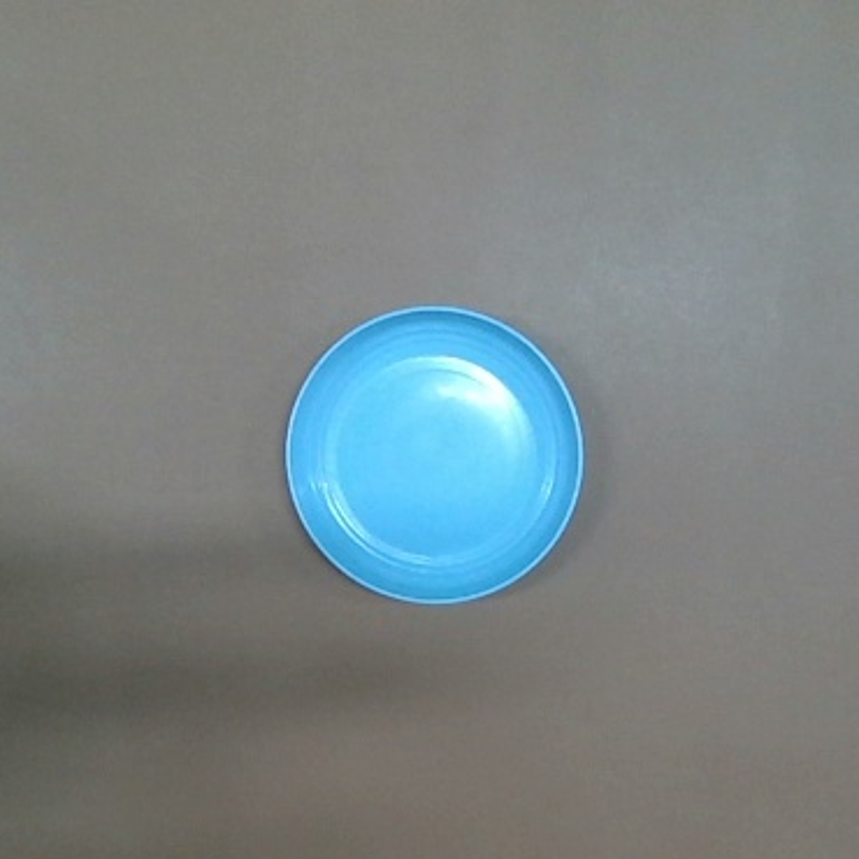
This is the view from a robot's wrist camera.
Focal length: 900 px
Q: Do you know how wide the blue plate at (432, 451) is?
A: That'd be about 199 mm.
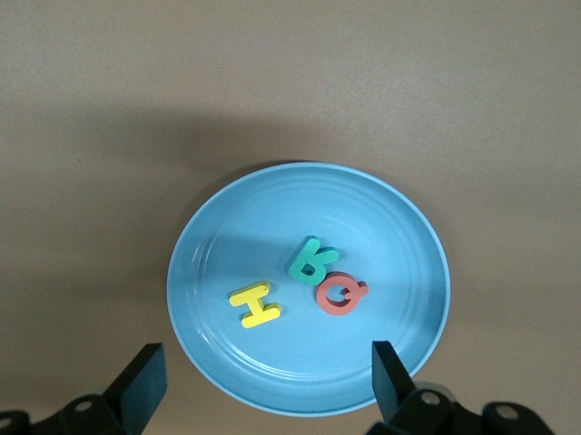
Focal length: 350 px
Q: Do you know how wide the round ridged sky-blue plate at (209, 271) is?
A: That'd be about 194 mm.
